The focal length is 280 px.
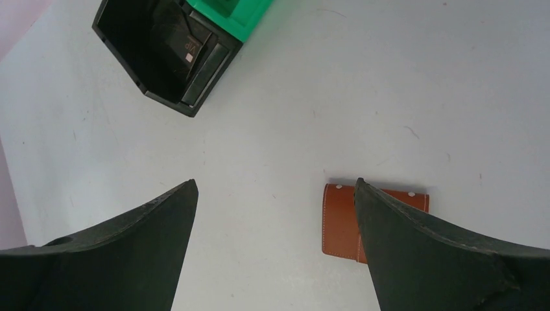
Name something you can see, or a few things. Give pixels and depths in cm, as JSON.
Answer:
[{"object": "wallet", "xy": [340, 219], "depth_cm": 29.9}]

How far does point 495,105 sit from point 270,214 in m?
0.265

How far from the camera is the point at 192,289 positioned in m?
0.440

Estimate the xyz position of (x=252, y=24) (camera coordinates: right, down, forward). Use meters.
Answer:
(-0.029, -0.152, 0.323)

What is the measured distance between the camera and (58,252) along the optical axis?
59 mm

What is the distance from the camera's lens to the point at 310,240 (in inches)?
13.42

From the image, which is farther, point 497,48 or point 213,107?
point 213,107

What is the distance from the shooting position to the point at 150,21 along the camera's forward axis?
0.402 meters

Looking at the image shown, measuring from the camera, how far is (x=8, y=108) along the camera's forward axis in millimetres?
675

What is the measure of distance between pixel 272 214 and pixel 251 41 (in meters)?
0.223

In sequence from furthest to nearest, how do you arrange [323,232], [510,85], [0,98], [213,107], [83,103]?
[0,98] > [83,103] > [213,107] > [323,232] > [510,85]

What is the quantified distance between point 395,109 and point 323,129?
3.11 inches

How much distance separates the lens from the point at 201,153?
408mm

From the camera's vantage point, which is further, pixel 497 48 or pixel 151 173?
pixel 151 173

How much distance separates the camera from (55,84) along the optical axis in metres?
0.571

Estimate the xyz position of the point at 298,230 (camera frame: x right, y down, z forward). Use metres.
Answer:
(0.026, 0.093, 0.347)

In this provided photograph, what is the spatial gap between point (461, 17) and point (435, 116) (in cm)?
9.2

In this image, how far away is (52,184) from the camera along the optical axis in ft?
1.997
